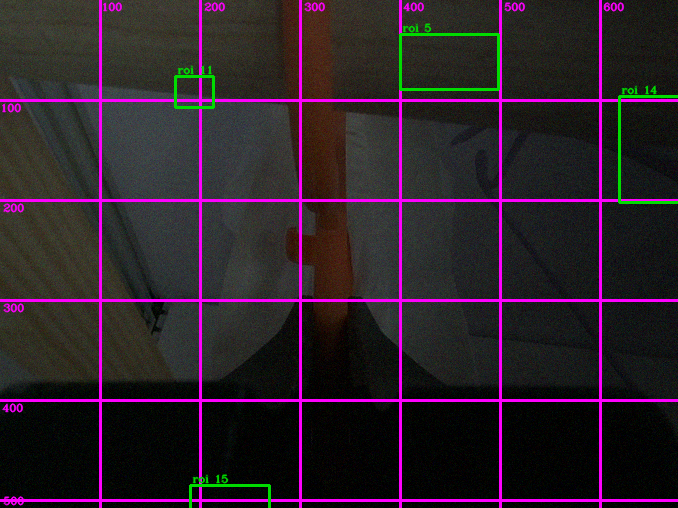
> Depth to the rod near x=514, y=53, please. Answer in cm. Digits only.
6.6
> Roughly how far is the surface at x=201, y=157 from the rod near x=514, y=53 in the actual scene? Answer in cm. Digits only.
41.5
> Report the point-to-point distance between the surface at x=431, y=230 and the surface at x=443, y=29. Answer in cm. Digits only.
13.7
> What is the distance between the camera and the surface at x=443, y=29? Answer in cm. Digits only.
6.5
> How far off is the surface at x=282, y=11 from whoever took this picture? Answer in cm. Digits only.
6.7
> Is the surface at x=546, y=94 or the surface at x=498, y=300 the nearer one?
surface at x=546, y=94
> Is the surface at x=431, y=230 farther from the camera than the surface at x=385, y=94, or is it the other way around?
surface at x=431, y=230
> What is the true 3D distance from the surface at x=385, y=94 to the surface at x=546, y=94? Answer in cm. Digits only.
2.6
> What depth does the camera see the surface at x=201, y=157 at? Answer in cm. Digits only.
44.0
